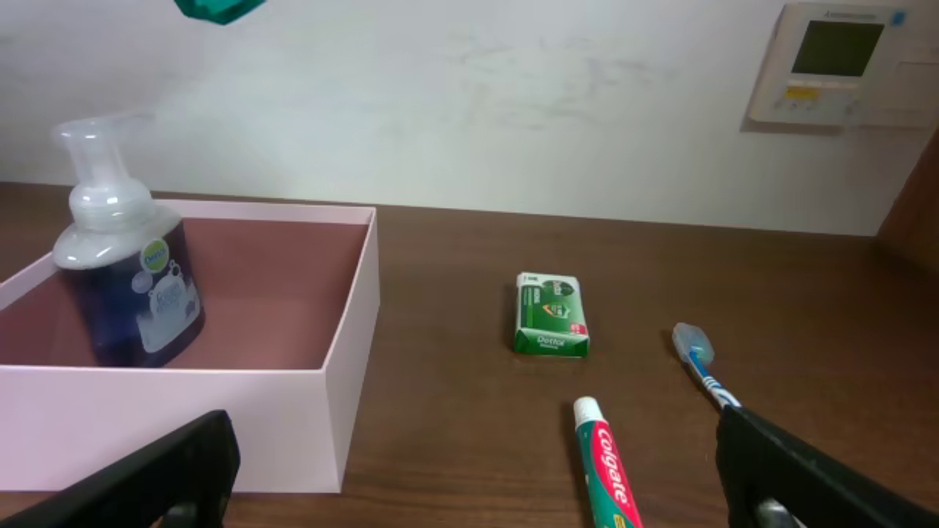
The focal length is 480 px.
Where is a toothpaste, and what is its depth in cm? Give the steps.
Location: (605, 470)
Opposite edges: (583, 471), (621, 459)
Apparent size = √((621 − 583)² + (471 − 459)²) = 40 px
Physical size ≈ 2.3 cm
Depth = focal length × physical size ÷ apparent size = 480 × 2.3 ÷ 40 = 27.6 cm
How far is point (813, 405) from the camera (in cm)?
34.6
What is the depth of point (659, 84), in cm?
55.3
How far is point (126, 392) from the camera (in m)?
0.212
